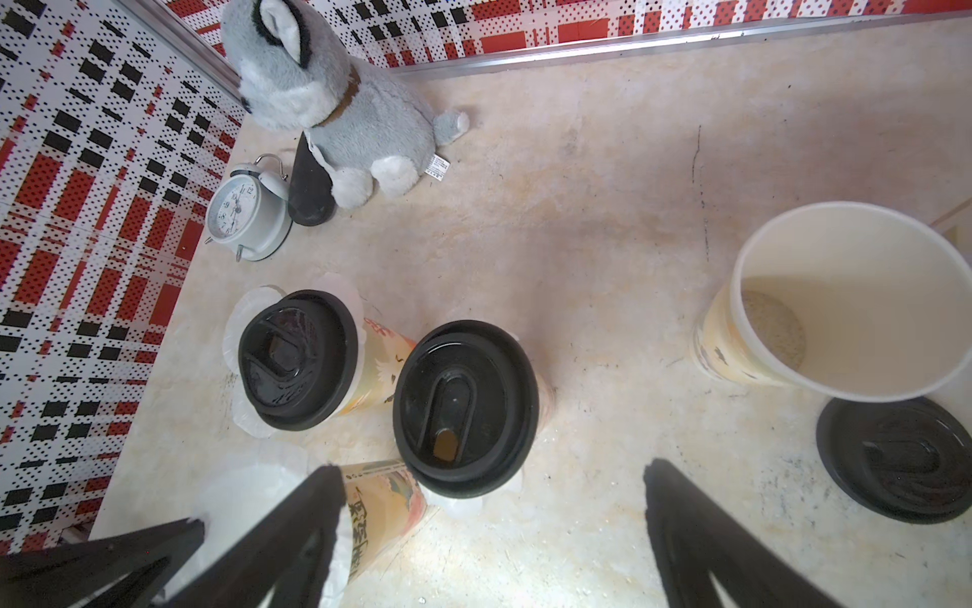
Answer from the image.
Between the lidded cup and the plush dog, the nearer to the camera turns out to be the lidded cup.
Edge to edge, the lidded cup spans 82 mm.
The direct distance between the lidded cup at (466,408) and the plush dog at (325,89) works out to 331 mm.
